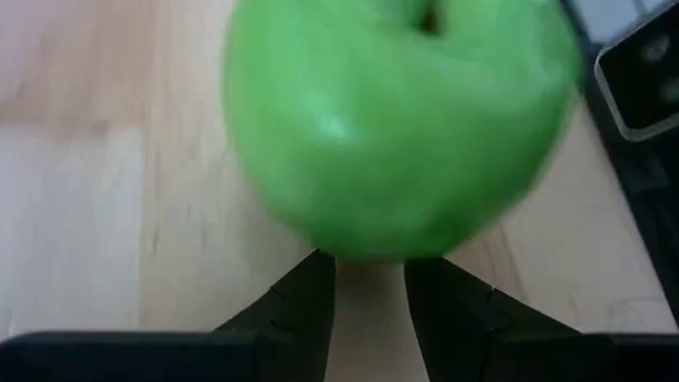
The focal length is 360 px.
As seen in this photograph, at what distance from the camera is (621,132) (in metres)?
0.148

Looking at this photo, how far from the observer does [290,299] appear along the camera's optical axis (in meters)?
0.069

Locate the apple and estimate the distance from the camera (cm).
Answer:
(398, 115), 6.4 cm

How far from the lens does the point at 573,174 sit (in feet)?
0.482

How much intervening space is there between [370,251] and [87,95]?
103 mm

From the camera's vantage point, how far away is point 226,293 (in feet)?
0.336

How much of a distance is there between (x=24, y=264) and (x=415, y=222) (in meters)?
0.103

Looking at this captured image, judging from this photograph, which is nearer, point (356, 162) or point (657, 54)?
point (356, 162)

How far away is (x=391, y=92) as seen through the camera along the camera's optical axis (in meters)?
0.064

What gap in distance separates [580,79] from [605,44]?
0.017 m

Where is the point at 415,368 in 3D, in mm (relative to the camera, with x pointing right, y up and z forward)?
(23, -55, 108)

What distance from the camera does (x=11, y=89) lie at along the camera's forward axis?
10.7 centimetres

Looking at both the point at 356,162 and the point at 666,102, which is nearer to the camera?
the point at 356,162

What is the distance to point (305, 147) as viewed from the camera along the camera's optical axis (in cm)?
6.7

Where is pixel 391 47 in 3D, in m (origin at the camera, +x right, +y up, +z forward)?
(0.010, 0.026, 0.065)

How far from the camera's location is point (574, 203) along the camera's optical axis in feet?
0.467

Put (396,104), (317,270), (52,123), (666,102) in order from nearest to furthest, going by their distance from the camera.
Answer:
(396,104), (317,270), (52,123), (666,102)
